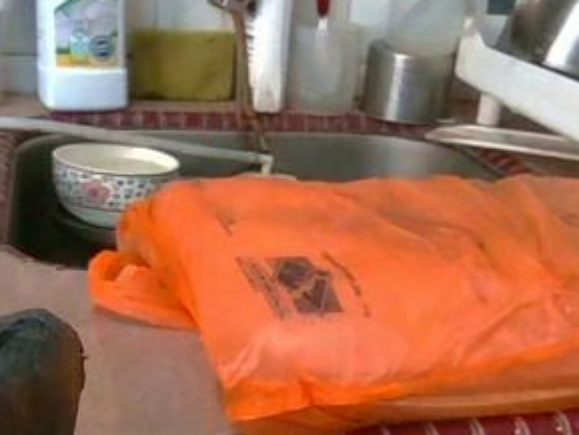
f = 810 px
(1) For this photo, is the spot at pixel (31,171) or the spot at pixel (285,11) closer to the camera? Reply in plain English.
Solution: The spot at pixel (31,171).
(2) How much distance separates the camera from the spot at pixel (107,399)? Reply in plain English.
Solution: I'd say 319 mm.
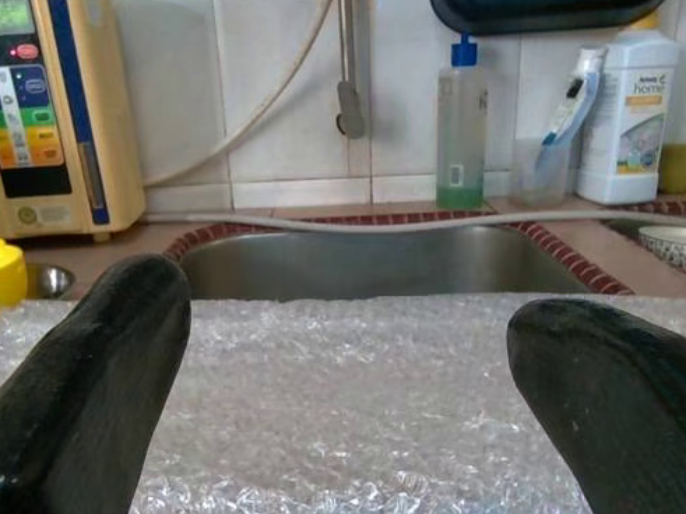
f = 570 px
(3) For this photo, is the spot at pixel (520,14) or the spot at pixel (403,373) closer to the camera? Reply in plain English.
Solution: The spot at pixel (403,373).
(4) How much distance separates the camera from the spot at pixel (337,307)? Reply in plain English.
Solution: I'd say 355 mm.
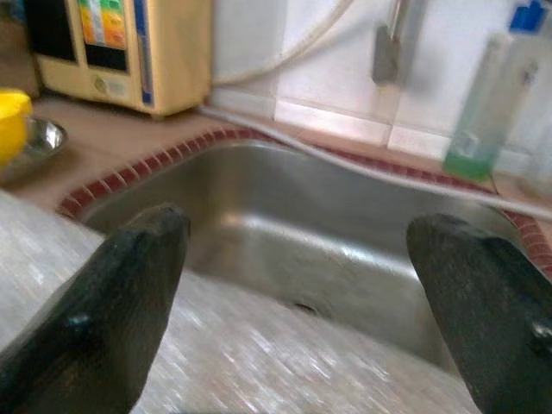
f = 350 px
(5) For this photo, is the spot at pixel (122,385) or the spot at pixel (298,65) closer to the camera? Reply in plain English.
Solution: The spot at pixel (122,385).
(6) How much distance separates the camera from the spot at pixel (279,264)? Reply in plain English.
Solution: I'd say 515 mm.
